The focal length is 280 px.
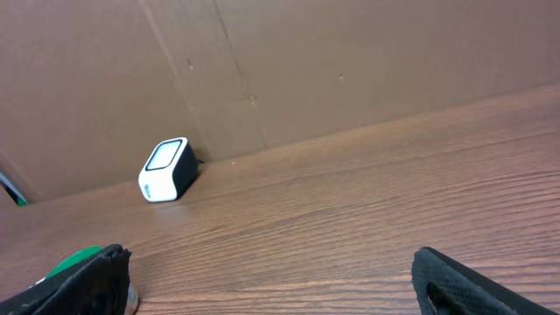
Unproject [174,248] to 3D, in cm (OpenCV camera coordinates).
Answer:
(-15.8, 14.1, 43.5)

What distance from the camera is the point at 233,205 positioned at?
49.2cm

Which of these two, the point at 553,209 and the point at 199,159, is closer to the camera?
the point at 553,209

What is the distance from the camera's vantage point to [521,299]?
0.201ft

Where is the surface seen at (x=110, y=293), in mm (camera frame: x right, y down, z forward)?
(-50, 41, 85)

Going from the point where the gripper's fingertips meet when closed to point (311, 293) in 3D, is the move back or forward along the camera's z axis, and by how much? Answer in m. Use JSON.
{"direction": "forward", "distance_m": 0.199}

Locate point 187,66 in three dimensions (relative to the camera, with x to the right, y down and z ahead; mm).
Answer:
(-191, -192, 603)

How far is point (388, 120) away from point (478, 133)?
0.573 feet

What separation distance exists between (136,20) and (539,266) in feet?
2.346

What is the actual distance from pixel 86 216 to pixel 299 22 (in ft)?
2.076

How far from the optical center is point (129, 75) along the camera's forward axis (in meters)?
0.635

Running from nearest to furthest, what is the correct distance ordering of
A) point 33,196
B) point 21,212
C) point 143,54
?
point 143,54, point 21,212, point 33,196

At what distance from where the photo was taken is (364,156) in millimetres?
504

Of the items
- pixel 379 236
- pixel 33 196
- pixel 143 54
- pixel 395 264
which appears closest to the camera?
pixel 395 264

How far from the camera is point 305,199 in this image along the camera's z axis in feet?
1.453

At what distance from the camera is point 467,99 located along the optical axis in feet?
1.831

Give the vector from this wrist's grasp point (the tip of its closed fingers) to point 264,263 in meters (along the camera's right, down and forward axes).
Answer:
(-0.016, 0.098, 0.254)

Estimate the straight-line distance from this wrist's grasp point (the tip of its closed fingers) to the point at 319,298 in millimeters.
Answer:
223

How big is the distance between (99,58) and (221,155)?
345 mm

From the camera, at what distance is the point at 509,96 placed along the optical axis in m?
0.530

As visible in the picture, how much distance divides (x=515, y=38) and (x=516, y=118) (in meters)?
0.156

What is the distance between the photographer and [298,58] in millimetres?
566

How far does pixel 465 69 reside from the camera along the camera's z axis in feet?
1.750

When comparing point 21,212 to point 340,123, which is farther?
point 21,212

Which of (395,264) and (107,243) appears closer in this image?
(395,264)

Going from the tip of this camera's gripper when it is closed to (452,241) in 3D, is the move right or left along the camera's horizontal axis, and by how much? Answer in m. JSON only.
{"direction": "right", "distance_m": 0.184}

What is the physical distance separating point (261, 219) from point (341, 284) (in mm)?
174
